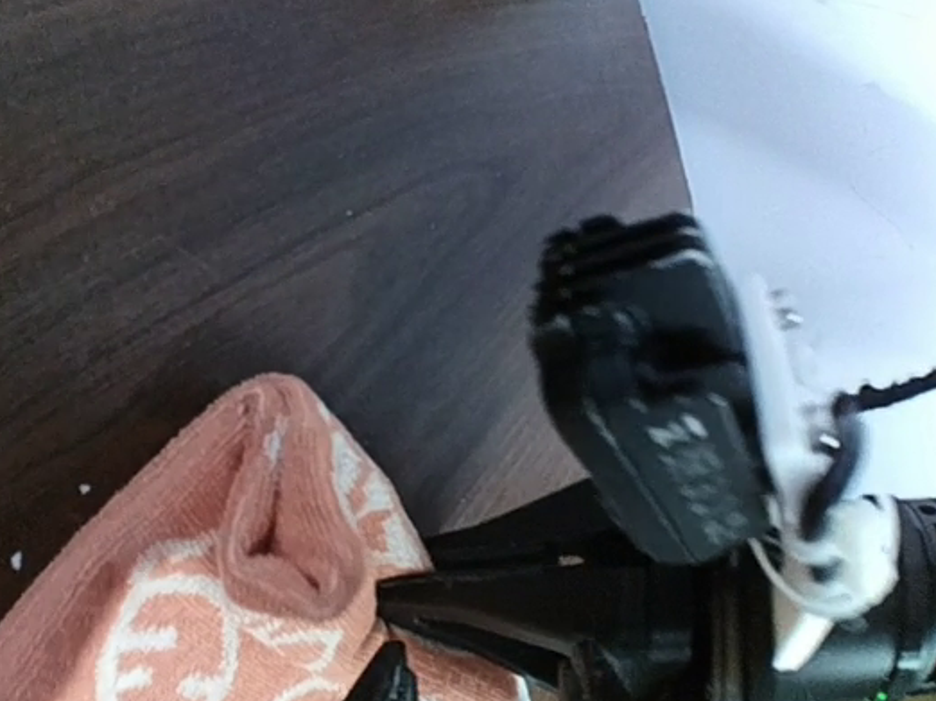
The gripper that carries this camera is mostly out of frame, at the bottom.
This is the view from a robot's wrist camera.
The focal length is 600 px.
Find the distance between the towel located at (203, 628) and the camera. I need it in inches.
4.5 inches

